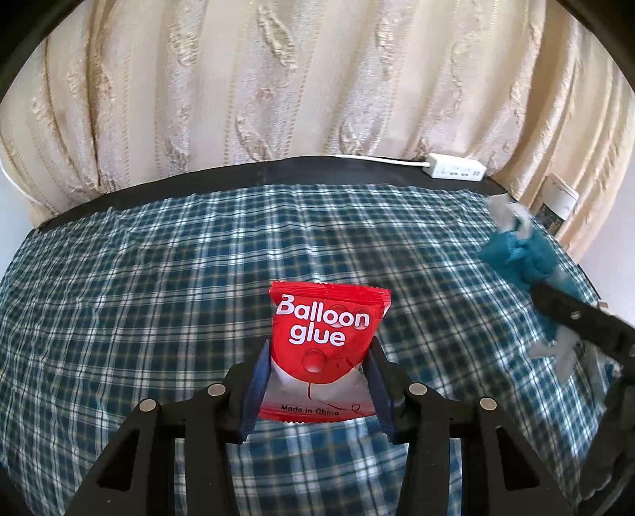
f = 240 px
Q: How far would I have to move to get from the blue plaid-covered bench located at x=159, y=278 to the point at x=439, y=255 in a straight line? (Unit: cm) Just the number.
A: 30.3
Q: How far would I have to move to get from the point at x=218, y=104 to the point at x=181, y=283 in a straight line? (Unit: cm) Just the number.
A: 27.1
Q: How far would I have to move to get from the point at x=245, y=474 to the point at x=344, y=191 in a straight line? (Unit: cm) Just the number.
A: 34.1
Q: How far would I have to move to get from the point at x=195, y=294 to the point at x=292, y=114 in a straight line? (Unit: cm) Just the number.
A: 30.2
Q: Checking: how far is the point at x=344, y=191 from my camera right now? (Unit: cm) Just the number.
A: 33.3
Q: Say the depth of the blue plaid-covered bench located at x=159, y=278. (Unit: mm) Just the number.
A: 204
